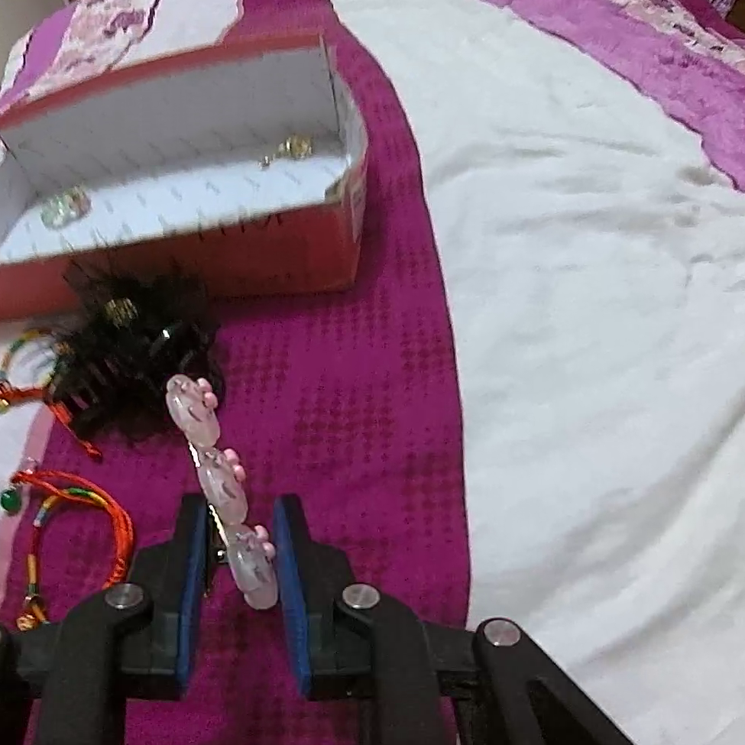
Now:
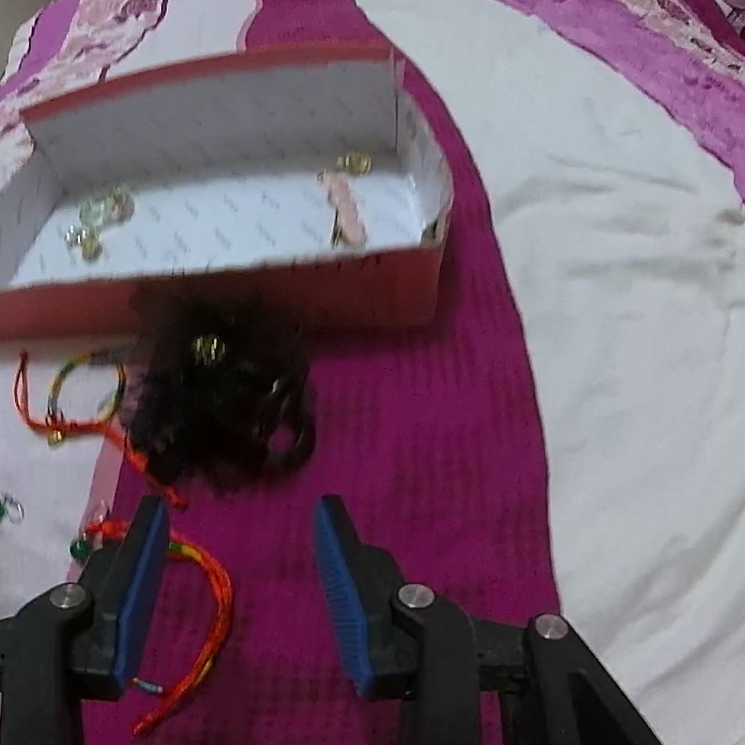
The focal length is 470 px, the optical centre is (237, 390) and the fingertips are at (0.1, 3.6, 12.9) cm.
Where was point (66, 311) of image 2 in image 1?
[17, 292]
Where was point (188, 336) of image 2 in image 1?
[105, 301]
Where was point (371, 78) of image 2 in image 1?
[308, 66]
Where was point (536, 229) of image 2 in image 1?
[468, 191]
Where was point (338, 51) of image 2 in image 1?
[273, 42]
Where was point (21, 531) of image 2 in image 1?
out of view
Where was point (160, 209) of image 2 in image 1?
[114, 202]
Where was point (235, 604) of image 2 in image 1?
[135, 547]
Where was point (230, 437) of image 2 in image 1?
[143, 393]
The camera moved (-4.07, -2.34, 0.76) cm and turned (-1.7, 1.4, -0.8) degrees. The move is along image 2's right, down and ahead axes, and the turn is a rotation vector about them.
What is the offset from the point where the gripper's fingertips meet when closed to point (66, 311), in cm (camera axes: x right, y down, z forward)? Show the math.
Match in image 1: (17, 292)
Lens distortion: too large to triangulate
Estimated depth ≈ 22.2 cm
Right of the camera ≈ -8.6 cm
Down from the camera ≈ -3.9 cm
Offset = (right, down, depth) − fingertips = (-8.6, -3.9, 22.2) − (0.1, 3.6, 12.9) = (-8.7, -7.5, 9.3) cm
Between the fingers? no
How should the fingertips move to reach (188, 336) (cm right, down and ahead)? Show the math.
Match in image 1: (105, 301)
Lens distortion: small
Without the rotation = (105, 301) rotated by (1.7, -1.4, 0.8) degrees = (93, 284)
Parallax in x = 93 − 188 = -95 px
Pixels from centre = 93 − 237 = -144 px
Depth = (focal length × move right − pixels from centre × move ahead) / parallax = (470 × (-4.07) − (-144) × 0.76) / (-95) = (-1912.9 − (-109.44)) / (-95) = -1803.46 / (-95) = 19.0 cm
Right of the camera = (x − centre x) × depth / focal length = (188 − 237) × 19.0 / 470 = -2.0 cm
Down from the camera = (y − centre y) × depth / focal length = (336 − 390) × 19.0 / 470 = -2.2 cm
Offset = (right, down, depth) − fingertips = (-2.0, -2.2, 19.0) − (0.1, 3.6, 12.9) = (-2.1, -5.8, 6.1) cm
Between the fingers? no
